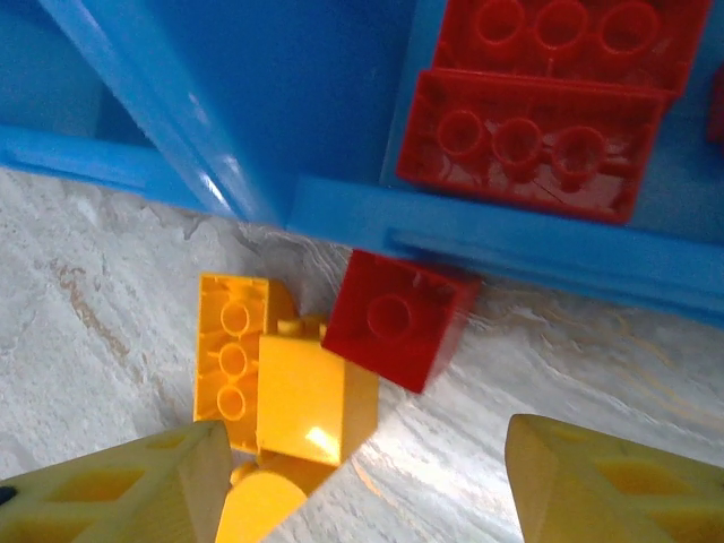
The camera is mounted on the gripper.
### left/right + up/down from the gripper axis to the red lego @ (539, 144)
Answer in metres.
It's 0.046 m right and 0.053 m up.

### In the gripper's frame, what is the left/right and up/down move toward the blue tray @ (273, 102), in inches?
Move 0.8 in left and 2.5 in up.

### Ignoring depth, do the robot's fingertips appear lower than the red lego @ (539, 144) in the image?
Yes.

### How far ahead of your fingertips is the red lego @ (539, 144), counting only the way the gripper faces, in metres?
That'd be 0.051 m.

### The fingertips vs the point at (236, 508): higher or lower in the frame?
In the frame, the fingertips appear higher than the point at (236, 508).

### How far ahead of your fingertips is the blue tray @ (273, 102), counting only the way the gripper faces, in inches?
Still 1.3 in.

